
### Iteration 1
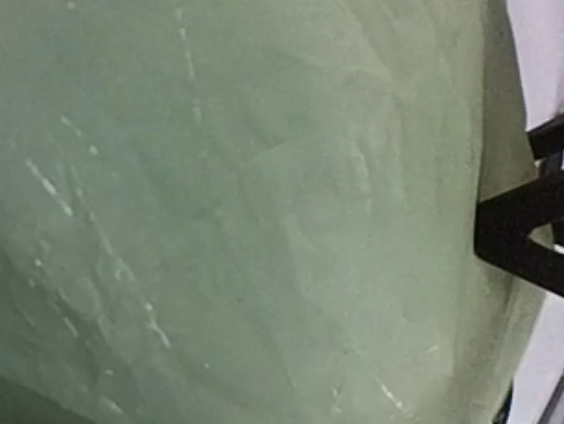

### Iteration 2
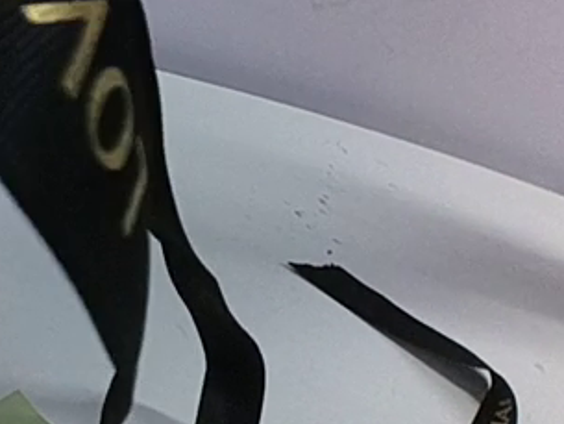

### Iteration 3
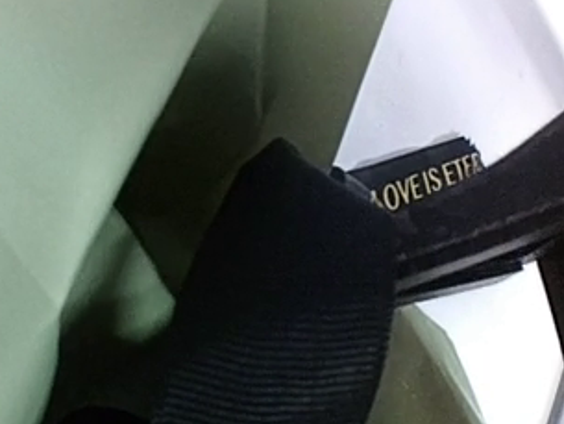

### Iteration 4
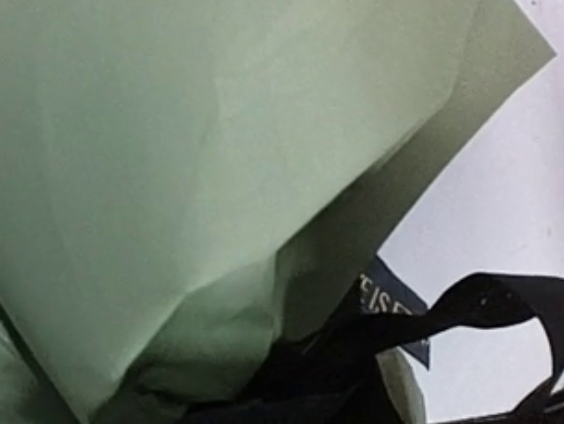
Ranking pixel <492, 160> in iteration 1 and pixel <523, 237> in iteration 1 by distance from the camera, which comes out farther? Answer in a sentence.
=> Depth comparison of pixel <492, 160> in iteration 1 and pixel <523, 237> in iteration 1: the farther is pixel <492, 160> in iteration 1.

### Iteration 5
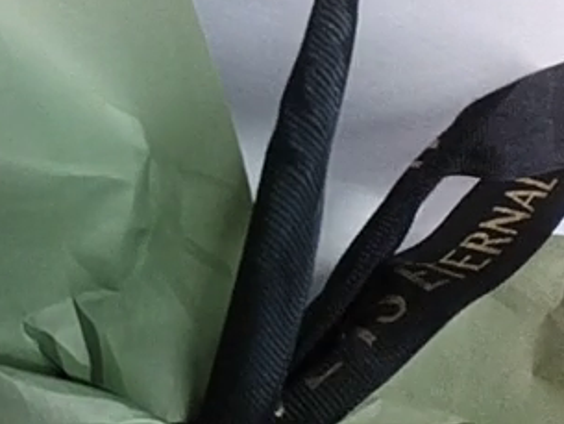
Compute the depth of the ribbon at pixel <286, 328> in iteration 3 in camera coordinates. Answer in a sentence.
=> Measured from the camera, the ribbon at pixel <286, 328> in iteration 3 is 7.4 cm away.
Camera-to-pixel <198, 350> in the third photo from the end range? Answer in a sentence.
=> The depth of pixel <198, 350> in the third photo from the end is 7.1 cm.
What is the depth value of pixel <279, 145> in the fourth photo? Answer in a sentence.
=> The z-distance from the camera to pixel <279, 145> in the fourth photo is 8.1 cm.
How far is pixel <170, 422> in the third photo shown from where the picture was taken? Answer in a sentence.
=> The scene depth at pixel <170, 422> in the third photo shown is 6.7 cm.
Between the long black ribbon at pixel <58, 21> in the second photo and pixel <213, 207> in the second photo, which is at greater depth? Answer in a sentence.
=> Comparing the long black ribbon at pixel <58, 21> in the second photo with pixel <213, 207> in the second photo, the object at greater depth is pixel <213, 207> in the second photo.
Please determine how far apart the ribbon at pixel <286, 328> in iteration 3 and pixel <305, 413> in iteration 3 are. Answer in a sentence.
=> Measured in 3D, the distance from the ribbon at pixel <286, 328> in iteration 3 to pixel <305, 413> in iteration 3 is 1.0 cm.
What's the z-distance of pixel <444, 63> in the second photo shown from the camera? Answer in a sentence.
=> In camera coordinates, pixel <444, 63> in the second photo shown has a depth of 52.7 cm.
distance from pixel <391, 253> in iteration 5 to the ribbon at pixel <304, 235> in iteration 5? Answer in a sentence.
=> From pixel <391, 253> in iteration 5 to the ribbon at pixel <304, 235> in iteration 5 it is 4.5 cm.
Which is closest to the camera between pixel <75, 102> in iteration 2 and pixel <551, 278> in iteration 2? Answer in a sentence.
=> Between pixel <75, 102> in iteration 2 and pixel <551, 278> in iteration 2, the one more in the foreground is pixel <75, 102> in iteration 2.
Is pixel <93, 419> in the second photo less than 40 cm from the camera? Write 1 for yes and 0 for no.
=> 1
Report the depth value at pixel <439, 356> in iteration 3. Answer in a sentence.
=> Pixel <439, 356> in iteration 3 is at a depth of 15.4 cm.
